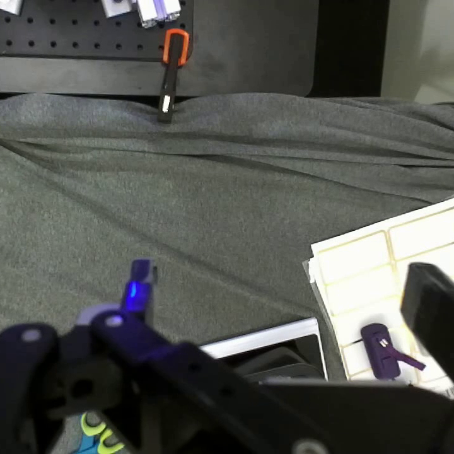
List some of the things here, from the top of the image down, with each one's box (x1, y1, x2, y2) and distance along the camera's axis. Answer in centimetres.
black orange clamp: [158, 28, 190, 124]; 54.9 cm
purple stapler: [361, 323, 426, 380]; 67.2 cm

